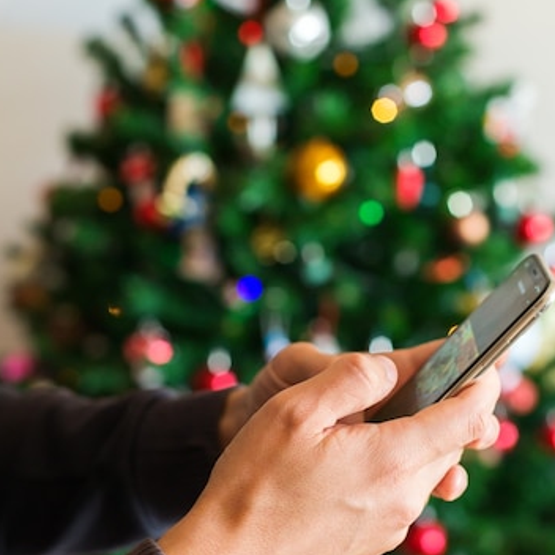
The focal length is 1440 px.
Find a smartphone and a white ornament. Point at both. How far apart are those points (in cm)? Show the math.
Smartphone: pixel (478, 338), depth: about 64.0 cm
White ornament: pixel (259, 98), depth: about 114.5 cm
Difference in the image plane: about 22.1 cm
Depth difference = 114.5 - 64.0 = 50.5 cm
Total distance = sqrt(difference in the image plane^2 + depth difference^2) = sqrt(22.1^2 + 50.5^2) = 55.1 cm
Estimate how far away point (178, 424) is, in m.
0.755
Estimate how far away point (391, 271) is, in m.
1.239
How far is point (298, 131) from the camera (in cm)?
117.1
